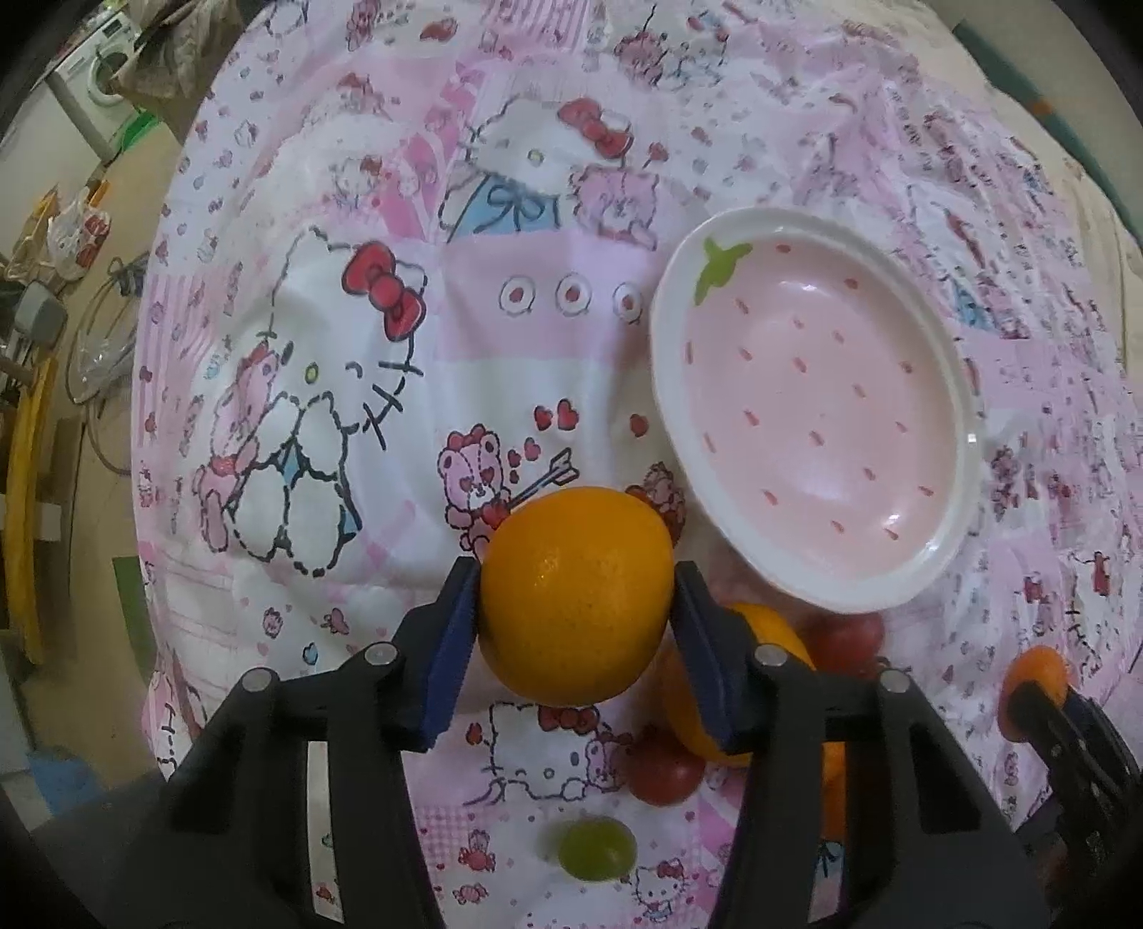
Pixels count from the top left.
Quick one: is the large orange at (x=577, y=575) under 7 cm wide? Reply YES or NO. YES
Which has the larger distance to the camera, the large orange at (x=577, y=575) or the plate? the plate
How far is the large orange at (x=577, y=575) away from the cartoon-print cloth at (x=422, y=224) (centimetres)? 16.6 cm
